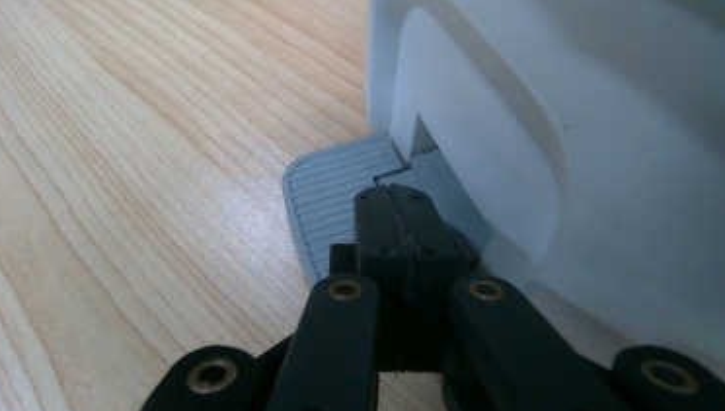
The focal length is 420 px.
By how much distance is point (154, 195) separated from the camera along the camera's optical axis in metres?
0.136

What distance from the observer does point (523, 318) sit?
0.215 ft

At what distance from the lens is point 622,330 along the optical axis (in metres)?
0.070

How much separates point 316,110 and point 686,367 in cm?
13.4

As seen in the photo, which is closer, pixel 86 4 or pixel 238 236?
pixel 238 236

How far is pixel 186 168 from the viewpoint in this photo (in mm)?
143

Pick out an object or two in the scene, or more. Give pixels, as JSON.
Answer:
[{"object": "pedal", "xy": [330, 203]}]

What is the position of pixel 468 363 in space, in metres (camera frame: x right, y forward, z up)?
(0.017, 0.069, -0.026)

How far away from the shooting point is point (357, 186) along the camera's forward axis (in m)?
0.117

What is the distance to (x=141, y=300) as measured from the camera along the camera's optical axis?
0.115m

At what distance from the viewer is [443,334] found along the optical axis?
0.260ft

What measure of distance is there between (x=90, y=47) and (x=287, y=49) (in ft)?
0.282

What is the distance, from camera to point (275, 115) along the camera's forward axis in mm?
159

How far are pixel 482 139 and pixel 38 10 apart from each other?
221 mm

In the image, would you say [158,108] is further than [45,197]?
Yes

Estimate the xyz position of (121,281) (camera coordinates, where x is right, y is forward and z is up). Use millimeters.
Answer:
(-69, 118, -22)

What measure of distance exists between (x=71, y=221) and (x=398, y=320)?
11.1 centimetres

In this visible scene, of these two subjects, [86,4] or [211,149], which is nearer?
[211,149]
